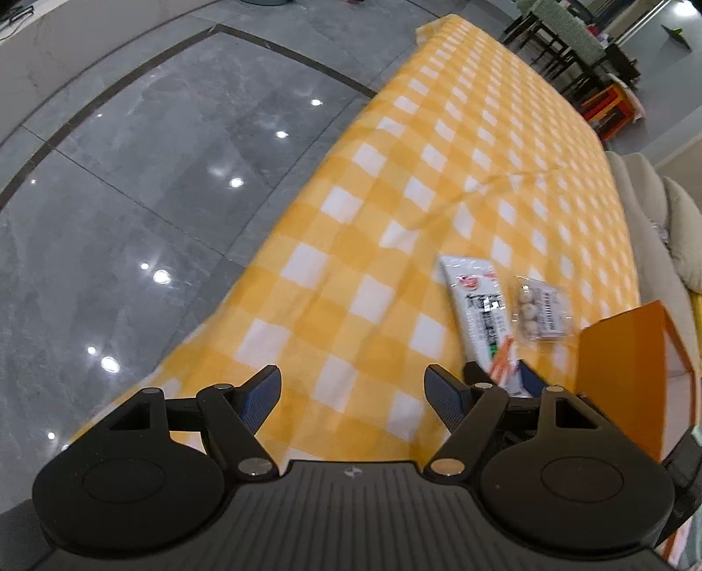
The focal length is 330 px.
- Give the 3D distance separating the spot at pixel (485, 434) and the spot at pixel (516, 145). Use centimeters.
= 47.3
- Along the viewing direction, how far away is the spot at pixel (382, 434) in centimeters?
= 19.7
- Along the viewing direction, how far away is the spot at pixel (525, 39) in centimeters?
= 227.4
